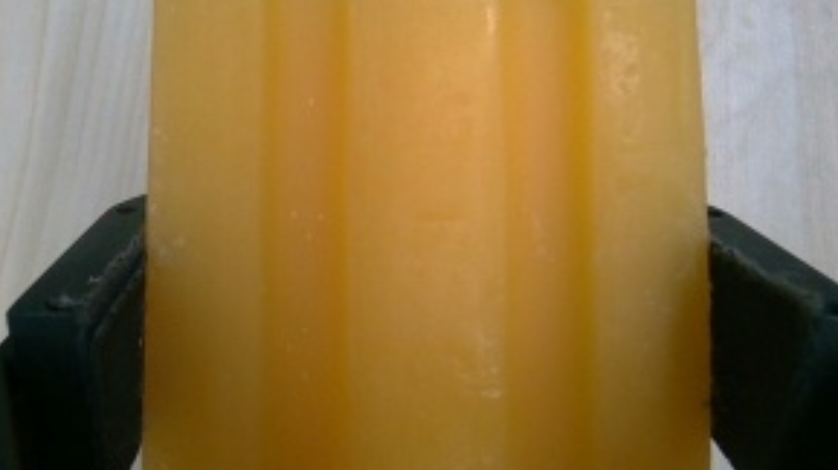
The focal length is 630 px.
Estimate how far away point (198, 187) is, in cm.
7.5
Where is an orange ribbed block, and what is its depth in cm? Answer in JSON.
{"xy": [421, 245], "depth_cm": 7.2}
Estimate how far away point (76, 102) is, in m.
0.21
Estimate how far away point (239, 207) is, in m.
0.07
